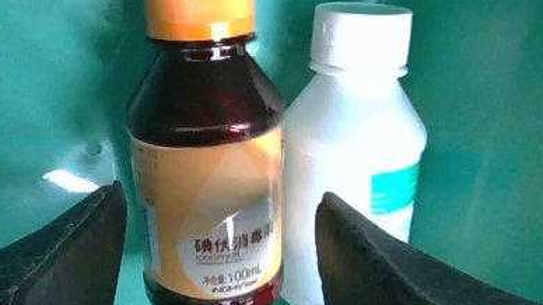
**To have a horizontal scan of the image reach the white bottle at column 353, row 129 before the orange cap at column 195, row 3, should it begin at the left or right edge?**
right

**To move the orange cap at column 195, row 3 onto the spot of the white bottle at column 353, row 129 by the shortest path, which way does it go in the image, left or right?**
right

